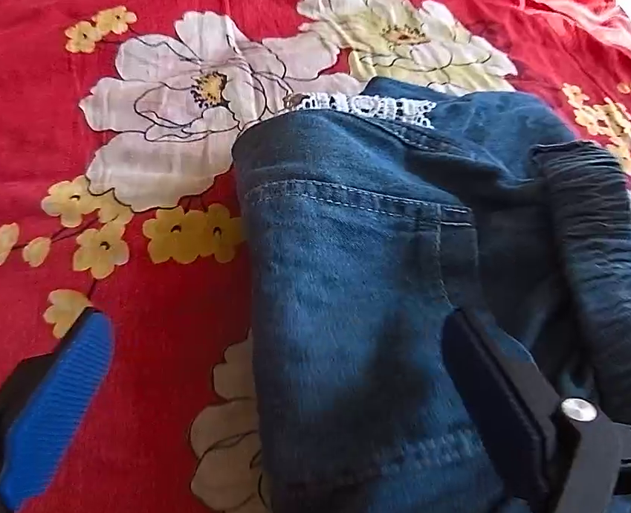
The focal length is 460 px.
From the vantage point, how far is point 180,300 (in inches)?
6.94

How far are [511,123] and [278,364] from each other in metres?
0.18

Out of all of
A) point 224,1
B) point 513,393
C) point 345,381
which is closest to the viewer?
point 513,393

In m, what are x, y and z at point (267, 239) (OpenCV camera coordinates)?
(-0.015, -0.005, 0.148)

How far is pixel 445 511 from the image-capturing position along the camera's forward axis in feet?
0.33

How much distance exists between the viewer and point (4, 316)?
0.539 feet

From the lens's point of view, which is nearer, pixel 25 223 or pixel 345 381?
pixel 345 381

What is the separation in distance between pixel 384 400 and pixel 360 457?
1.8 cm

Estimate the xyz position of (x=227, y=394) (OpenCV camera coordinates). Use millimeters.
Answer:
(-31, 51, 159)

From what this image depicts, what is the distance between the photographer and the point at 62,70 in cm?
22.6

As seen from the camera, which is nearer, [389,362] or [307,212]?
[389,362]

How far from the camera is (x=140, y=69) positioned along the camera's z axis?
0.784ft

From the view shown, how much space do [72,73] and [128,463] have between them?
217mm

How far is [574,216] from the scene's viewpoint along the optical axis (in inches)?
5.66

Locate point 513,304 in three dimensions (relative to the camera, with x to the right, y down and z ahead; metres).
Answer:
(0.066, 0.017, 0.143)

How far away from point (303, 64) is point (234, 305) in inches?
6.22

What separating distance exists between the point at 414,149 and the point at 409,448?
12.0 centimetres

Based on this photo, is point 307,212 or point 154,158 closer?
point 307,212

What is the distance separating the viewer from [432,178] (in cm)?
17.7

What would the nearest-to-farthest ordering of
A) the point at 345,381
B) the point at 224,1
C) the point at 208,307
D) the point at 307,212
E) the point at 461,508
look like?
the point at 461,508 < the point at 345,381 < the point at 307,212 < the point at 208,307 < the point at 224,1

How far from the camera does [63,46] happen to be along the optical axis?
0.743 feet

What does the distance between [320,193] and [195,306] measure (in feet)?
0.22

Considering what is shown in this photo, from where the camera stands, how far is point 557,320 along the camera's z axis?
0.440 ft
